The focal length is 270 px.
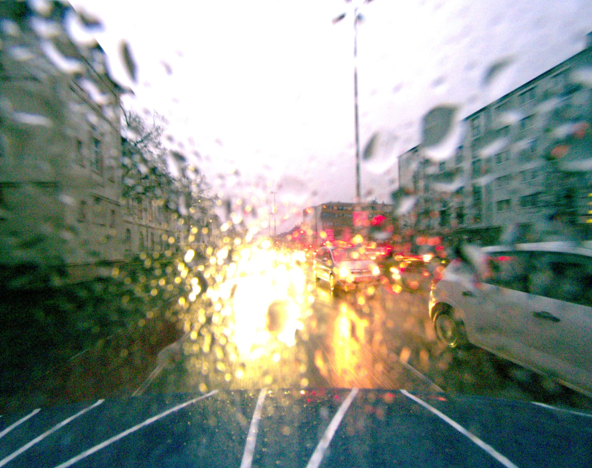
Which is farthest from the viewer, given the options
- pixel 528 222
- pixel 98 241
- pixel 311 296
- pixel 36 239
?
pixel 528 222

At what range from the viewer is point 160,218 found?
37661 millimetres

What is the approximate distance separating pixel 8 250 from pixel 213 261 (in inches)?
1221

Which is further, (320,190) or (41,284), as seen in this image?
(320,190)

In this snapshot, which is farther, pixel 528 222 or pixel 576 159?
pixel 528 222

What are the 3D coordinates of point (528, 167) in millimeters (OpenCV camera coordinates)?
(24260, -6829, 32412)

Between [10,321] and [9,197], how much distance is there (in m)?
9.05

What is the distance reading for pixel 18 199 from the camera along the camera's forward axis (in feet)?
36.8

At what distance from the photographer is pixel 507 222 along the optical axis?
3440 centimetres

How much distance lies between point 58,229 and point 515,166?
42.1 meters

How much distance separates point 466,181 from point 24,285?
4633 centimetres

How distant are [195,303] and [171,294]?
94.7 inches

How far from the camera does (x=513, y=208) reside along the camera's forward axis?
111ft

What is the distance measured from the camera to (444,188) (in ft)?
120

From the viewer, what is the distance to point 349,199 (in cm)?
1487

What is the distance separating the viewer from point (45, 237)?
1129 cm

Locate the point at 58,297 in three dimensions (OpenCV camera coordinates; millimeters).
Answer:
(-8874, 2364, 9020)

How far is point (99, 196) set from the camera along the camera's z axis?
14606 millimetres

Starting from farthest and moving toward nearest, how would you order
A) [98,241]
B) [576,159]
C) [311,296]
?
1. [576,159]
2. [98,241]
3. [311,296]

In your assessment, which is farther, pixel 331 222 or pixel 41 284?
pixel 331 222

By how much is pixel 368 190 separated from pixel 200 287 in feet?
32.2

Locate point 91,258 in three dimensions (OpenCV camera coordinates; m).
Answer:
(-11.07, 1.34, 13.45)

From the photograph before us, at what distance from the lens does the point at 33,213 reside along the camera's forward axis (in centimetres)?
1129
